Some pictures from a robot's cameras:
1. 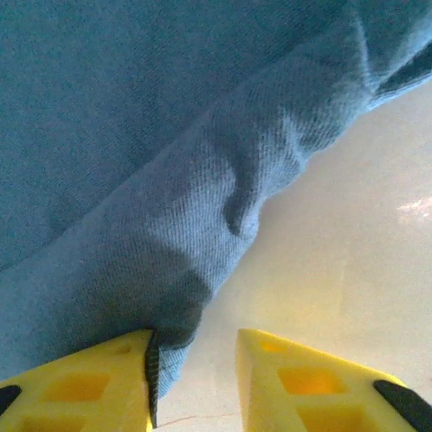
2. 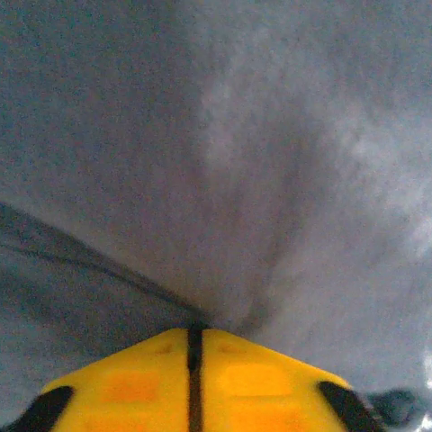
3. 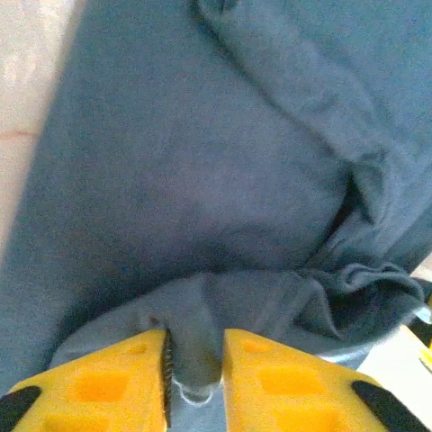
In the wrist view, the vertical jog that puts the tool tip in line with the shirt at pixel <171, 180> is four centimetres up.
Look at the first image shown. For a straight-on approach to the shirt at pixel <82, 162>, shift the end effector three centimetres to the left and four centimetres up.
